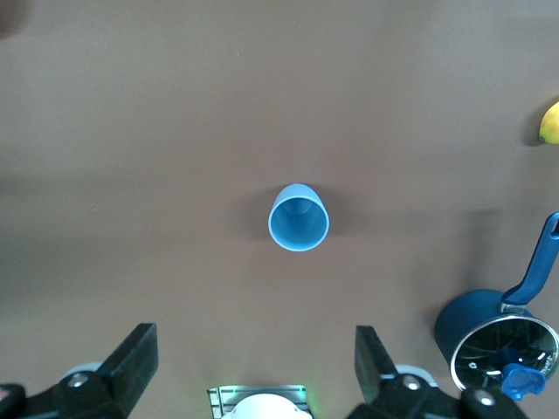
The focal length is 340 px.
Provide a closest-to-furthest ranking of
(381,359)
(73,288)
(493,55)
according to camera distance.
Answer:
(381,359), (493,55), (73,288)

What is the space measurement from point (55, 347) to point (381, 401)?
754 millimetres

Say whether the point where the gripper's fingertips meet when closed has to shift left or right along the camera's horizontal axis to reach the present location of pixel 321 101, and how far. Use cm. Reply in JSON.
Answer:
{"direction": "right", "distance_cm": 6.8}

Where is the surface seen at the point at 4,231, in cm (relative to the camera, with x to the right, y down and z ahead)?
(-46.8, 3.5, 56.7)

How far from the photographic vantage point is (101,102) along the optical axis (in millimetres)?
491

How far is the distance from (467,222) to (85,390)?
22.37 inches

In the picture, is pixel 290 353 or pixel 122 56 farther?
pixel 290 353

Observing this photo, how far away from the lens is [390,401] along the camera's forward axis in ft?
0.32

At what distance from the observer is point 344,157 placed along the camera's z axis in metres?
0.51

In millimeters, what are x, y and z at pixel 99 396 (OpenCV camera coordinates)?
(-55, 56, 100)

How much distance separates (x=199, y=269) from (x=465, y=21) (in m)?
0.54

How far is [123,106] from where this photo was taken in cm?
49.2

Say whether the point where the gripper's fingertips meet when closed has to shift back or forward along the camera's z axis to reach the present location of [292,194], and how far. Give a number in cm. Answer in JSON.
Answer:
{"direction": "forward", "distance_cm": 28.5}

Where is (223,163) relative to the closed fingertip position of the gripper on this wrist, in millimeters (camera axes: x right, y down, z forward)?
(-79, -132, 354)

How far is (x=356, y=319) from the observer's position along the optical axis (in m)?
0.61

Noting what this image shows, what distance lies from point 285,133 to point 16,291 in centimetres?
56.3

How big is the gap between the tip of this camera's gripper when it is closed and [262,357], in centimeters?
53.0

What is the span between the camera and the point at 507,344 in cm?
53.3

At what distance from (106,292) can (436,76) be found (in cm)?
64.1

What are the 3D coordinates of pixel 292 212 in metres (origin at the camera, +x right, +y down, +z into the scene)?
(0.017, 0.003, 0.539)

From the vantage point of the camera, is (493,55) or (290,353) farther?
(290,353)

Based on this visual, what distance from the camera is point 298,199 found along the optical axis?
53.3cm

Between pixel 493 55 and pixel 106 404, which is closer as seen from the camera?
pixel 106 404

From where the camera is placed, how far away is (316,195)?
48.1cm

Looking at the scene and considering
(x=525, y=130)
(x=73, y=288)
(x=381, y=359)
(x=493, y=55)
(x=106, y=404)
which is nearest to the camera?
(x=106, y=404)

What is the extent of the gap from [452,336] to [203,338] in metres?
0.44

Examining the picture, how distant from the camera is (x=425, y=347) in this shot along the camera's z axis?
628mm
